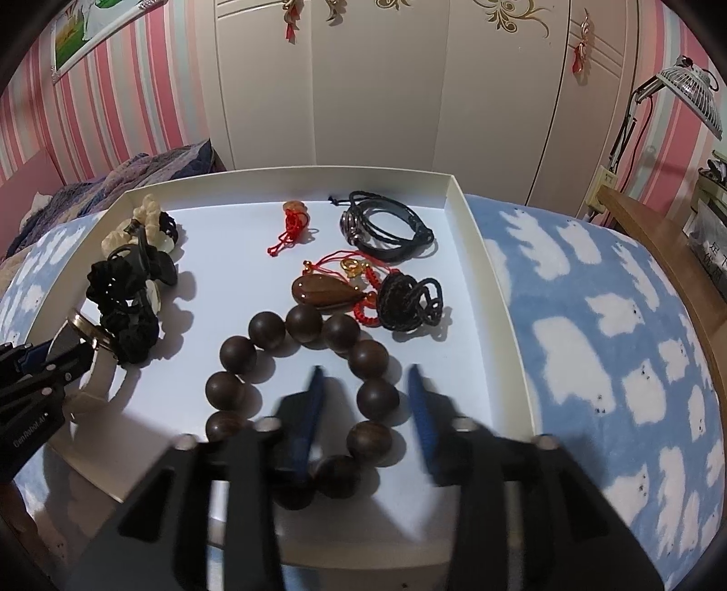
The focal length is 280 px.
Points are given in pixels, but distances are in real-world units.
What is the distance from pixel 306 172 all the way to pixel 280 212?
1.56 inches

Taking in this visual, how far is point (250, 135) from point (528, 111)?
0.950m

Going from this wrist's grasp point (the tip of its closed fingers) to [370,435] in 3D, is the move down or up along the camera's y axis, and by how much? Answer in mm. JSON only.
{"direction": "down", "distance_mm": 18}

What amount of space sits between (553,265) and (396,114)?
30.89 inches

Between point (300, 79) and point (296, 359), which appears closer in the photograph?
point (296, 359)

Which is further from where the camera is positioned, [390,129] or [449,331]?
[390,129]

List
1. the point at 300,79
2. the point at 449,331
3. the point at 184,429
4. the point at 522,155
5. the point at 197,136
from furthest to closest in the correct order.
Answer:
the point at 197,136
the point at 522,155
the point at 300,79
the point at 449,331
the point at 184,429

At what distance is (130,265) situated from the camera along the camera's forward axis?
125 mm

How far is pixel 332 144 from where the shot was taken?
82.9cm

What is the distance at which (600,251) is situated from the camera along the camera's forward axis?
0.207 metres

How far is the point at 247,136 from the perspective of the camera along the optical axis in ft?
2.586

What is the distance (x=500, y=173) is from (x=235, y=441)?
1.071 m

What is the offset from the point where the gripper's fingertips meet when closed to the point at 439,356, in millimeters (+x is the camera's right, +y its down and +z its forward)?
(39, -6, 13)

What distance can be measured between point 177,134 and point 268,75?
1094 mm

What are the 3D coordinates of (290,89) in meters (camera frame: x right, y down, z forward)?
(-0.229, -0.652, 0.674)

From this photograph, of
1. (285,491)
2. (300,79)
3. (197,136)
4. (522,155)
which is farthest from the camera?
(197,136)

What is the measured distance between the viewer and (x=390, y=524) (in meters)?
0.089

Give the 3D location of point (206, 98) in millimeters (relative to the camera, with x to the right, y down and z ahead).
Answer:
(-537, -684, 661)

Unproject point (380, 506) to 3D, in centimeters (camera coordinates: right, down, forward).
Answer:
(0.7, 8.8, 9.5)

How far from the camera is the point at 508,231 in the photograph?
0.214 meters

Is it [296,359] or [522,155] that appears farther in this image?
[522,155]

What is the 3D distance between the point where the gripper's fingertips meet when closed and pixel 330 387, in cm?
1.8

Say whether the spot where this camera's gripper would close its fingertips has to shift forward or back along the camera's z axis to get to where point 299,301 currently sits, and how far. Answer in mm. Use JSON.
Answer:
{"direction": "forward", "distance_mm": 22}

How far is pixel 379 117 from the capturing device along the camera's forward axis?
75.2 cm

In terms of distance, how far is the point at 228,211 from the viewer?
22.1 centimetres

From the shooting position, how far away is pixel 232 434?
0.097 metres

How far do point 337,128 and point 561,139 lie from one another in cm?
80.3
